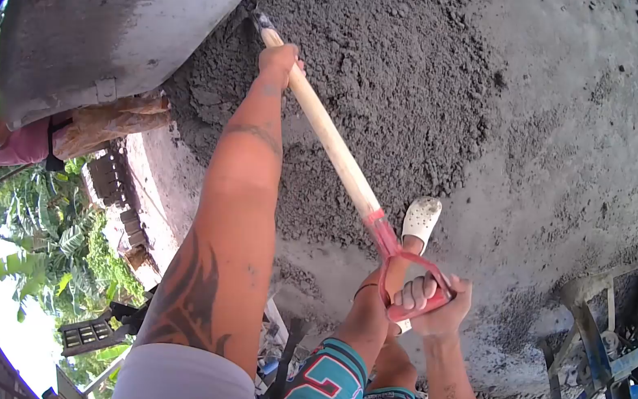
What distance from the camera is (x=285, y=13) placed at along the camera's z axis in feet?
1.72

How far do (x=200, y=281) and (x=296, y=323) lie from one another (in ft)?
1.54

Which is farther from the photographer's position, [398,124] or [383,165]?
[383,165]

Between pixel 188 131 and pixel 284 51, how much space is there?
50.0cm

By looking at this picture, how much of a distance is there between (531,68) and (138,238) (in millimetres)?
3575

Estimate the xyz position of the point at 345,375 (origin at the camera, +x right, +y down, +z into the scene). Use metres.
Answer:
(0.051, 0.363, 0.426)

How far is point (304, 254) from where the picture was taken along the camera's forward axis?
1.35m

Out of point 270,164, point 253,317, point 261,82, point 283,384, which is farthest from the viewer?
point 283,384

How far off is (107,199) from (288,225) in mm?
2430

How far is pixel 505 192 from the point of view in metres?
0.77

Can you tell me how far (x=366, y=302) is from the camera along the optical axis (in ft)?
1.94

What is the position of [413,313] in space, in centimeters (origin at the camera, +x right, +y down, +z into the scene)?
(14.4, 17.6, 33.9)

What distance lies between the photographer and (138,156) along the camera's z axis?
1.97 m

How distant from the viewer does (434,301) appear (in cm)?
32.3

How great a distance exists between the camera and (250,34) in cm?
54.9

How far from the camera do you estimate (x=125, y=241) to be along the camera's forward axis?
2393 mm

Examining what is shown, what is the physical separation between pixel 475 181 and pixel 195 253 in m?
0.94

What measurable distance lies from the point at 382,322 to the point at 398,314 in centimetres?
21.4

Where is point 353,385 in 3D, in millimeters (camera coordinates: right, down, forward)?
(70, 394, 424)

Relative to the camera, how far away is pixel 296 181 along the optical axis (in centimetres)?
87.0

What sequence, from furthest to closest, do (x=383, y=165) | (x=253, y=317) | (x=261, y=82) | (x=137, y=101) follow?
(x=137, y=101), (x=383, y=165), (x=261, y=82), (x=253, y=317)

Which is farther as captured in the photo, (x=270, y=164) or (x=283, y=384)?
(x=283, y=384)

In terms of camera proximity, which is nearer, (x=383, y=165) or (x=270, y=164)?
(x=270, y=164)
